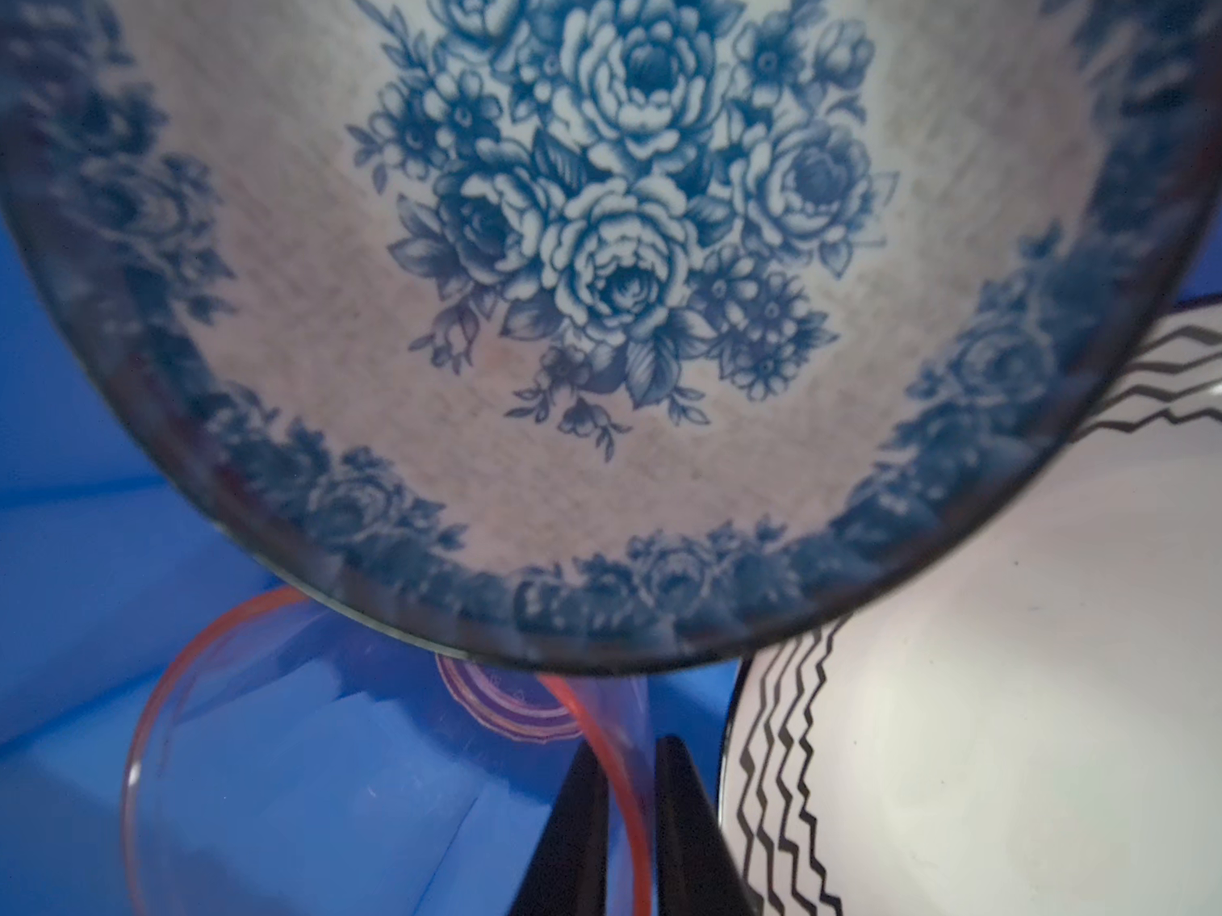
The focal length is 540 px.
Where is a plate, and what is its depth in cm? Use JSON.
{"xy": [594, 315], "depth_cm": 9.6}
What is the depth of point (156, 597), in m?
0.140
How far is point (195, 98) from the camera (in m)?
0.067
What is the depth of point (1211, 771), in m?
0.136
